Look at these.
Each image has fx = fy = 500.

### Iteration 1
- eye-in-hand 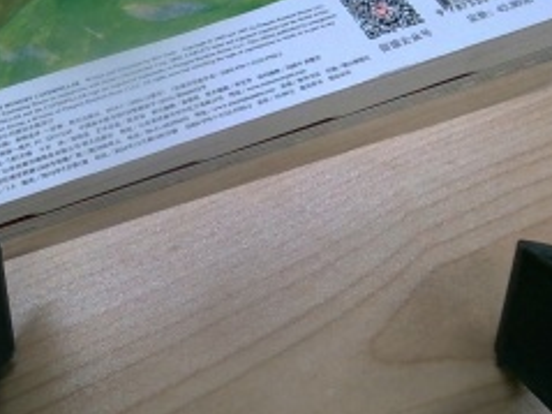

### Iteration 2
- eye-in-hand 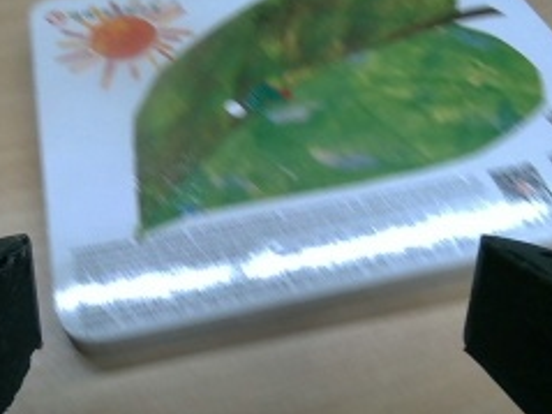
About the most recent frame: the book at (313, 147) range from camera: 0.154 m
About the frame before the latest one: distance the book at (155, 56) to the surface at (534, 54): 0.095 m
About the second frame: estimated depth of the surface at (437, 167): 0.157 m
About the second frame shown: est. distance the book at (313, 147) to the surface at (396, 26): 0.065 m
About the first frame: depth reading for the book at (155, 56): 0.114 m
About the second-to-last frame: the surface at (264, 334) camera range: 0.098 m
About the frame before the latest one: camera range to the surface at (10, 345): 0.086 m
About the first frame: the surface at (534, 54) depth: 0.139 m
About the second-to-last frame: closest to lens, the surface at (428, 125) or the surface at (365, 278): the surface at (365, 278)
